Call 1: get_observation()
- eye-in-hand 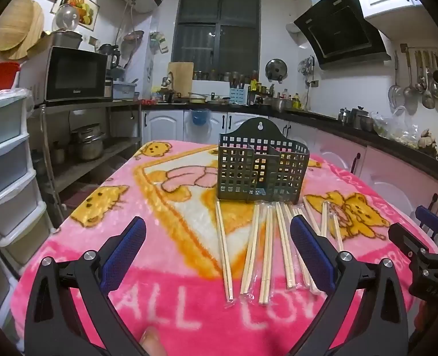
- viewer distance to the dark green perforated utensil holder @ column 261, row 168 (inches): 14
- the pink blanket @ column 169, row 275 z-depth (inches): 7
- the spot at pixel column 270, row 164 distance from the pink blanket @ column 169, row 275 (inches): 10
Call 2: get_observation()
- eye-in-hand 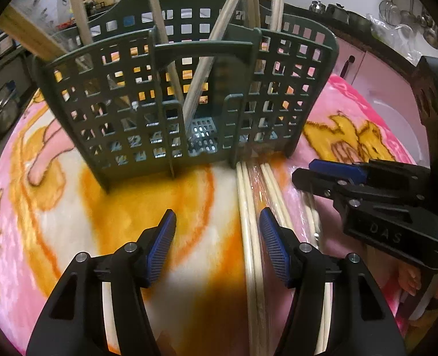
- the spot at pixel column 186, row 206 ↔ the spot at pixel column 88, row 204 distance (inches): 3
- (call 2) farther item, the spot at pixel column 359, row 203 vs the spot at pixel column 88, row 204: spot at pixel column 88, row 204
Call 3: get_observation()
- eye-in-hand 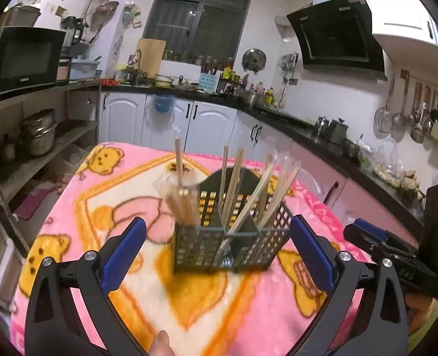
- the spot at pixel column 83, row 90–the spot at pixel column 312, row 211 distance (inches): 70
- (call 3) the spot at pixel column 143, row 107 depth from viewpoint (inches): 52
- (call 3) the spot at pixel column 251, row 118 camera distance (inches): 51
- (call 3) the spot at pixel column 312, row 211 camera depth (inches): 20
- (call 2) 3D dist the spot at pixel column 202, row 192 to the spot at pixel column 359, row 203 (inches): 4
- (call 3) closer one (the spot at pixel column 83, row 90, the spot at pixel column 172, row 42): spot at pixel column 83, row 90
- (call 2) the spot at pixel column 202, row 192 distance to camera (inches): 5
